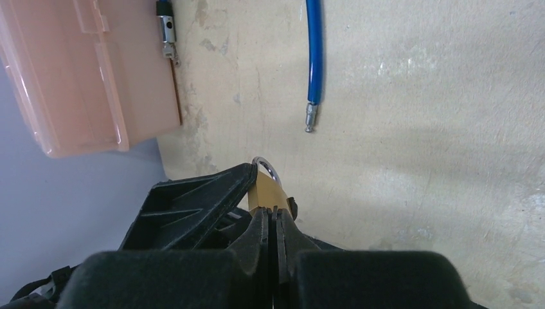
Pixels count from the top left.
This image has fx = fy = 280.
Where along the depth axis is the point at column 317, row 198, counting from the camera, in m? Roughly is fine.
approximately 0.34 m
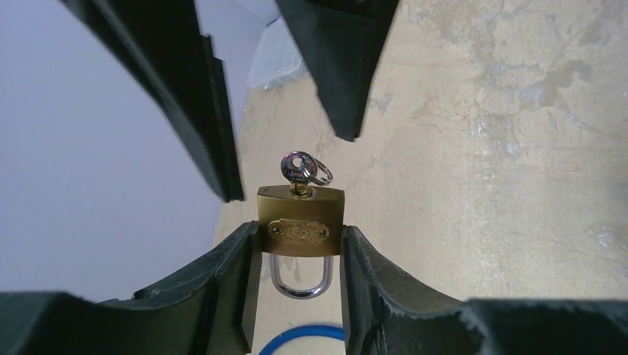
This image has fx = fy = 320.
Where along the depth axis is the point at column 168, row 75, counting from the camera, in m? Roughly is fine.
approximately 0.08 m
